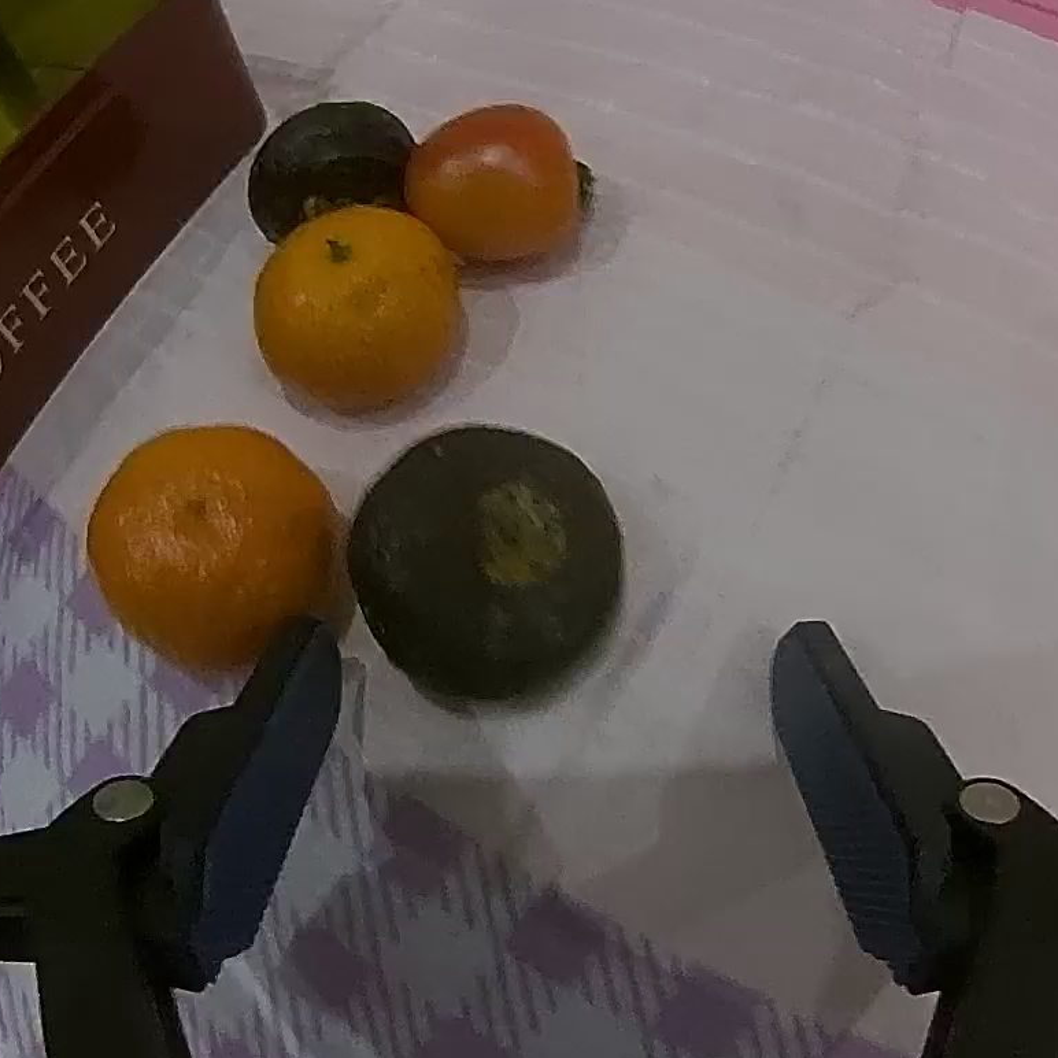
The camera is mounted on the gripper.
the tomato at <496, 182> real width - 33 millimetres
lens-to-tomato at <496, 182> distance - 152 millimetres
